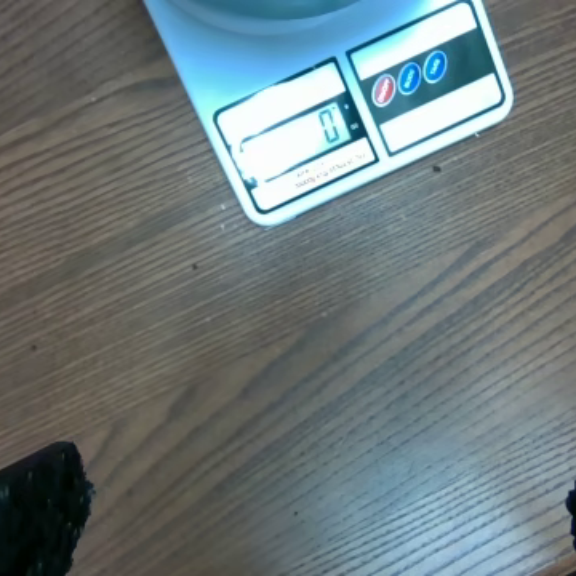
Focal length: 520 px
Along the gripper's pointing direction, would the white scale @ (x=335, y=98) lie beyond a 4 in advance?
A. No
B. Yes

B

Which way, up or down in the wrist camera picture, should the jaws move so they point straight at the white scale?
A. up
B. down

A

